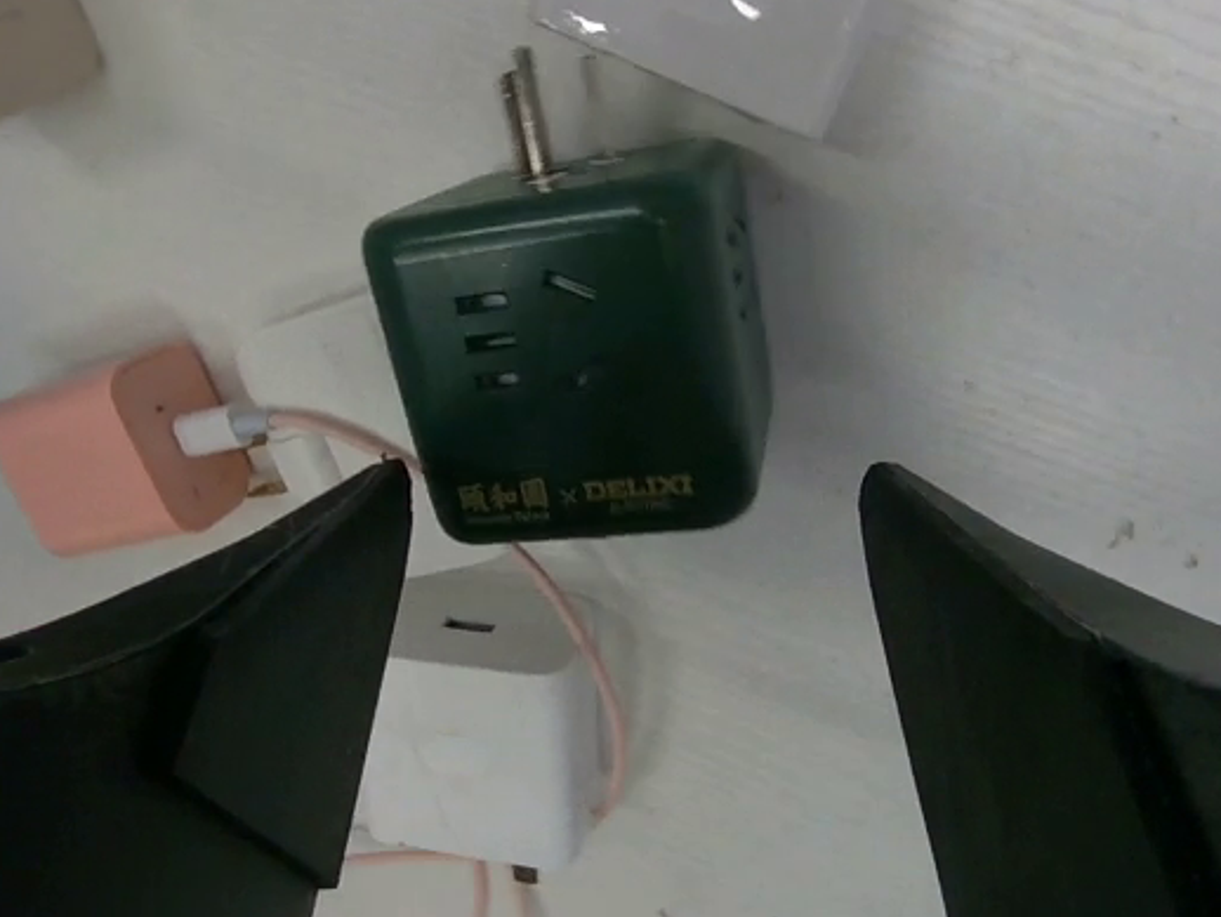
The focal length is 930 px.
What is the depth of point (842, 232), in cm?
18.2
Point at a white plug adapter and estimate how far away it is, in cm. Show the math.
Pixel: (486, 750)
Opposite edges: (469, 857), (520, 581)
Apparent span = sqrt((520 - 469)^2 + (857 - 581)^2) = 281 px
Real span: about 6.4 cm
Distance = focal length * real span / apparent span = 930 * 6.4 / 281 = 21.2 cm
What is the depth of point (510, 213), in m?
0.135
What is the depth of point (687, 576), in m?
0.215
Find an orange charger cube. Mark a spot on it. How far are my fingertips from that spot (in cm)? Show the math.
Where the fingertips would meet: at (634, 487), depth: about 14.9 cm
Orange charger cube: at (97, 472), depth: about 20.4 cm
Forward = object depth - fingertip depth = 20.4 - 14.9 = 5.5 cm
Right of the fingertips: about -12.0 cm
Down from the fingertips: about 0.4 cm
Distance = sqrt(forward^2 + right^2 + down^2) = sqrt(5.5^2 + (-12.0)^2 + 0.4^2) = 13.2 cm
